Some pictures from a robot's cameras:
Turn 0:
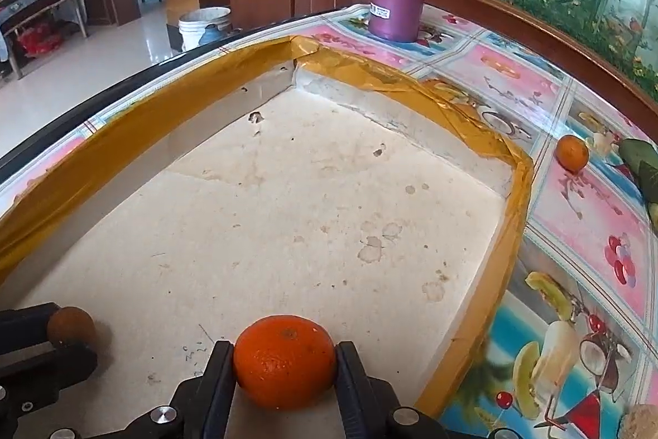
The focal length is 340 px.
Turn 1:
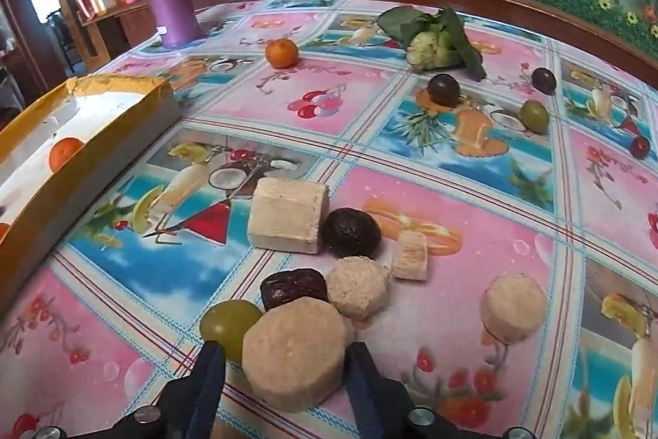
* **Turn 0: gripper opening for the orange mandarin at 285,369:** 3.3 cm
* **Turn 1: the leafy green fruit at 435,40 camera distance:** 23.4 cm
